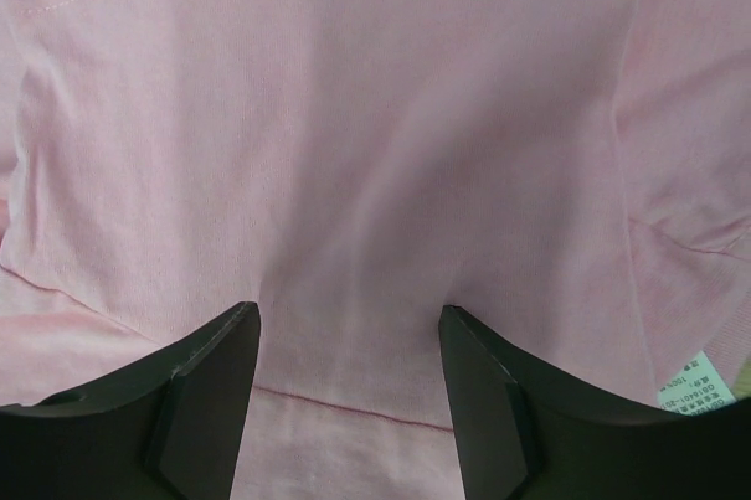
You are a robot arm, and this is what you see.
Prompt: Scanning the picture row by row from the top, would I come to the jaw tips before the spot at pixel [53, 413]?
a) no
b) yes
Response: b

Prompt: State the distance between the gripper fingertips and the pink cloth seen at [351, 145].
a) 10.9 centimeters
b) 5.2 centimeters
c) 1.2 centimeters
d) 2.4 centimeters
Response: b

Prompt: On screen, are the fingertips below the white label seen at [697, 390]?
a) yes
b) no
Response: b

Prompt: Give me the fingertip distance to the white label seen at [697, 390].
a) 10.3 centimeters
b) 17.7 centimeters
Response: a

